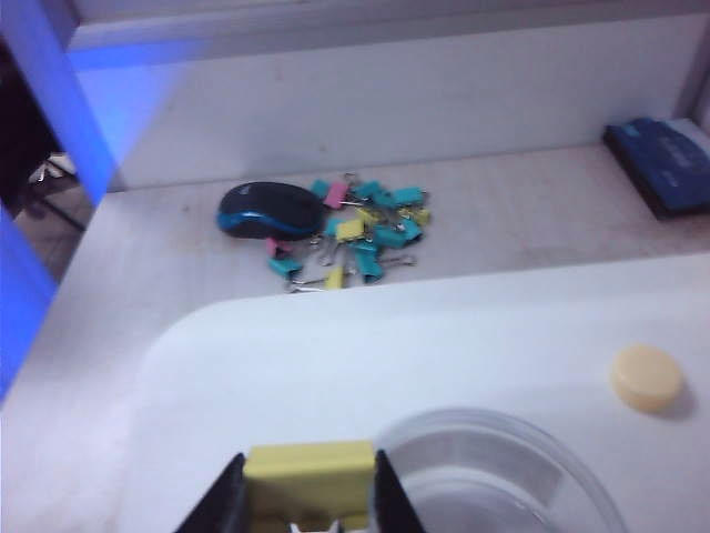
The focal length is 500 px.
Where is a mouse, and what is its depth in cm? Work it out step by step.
Location: (260, 210)
Edge pixels: (219, 207), (323, 214)
Span in pixels = √((323 − 219)² + (214 − 207)²) = 104 px
True span ≈ 9.4 cm
Depth = focal length × true span / span in pixels = 500 × 9.4 / 104 = 45.2 cm
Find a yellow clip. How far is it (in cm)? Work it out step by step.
Location: (351, 230)
Edge pixels: (336, 232), (363, 227)
Span in pixels = √((363 − 336)² + (232 − 227)²) = 27 px
True span ≈ 2.4 cm
Depth = focal length × true span / span in pixels = 500 × 2.4 / 27 = 44.4 cm
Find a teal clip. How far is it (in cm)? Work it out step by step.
Location: (284, 267)
Edge pixels: (271, 268), (301, 268)
Span in pixels = 301 − 271 = 30 px
True span ≈ 2.6 cm
Depth = focal length × true span / span in pixels = 500 × 2.6 / 30 = 43.3 cm
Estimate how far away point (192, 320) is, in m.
0.324
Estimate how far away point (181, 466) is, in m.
0.255
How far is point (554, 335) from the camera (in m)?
0.294
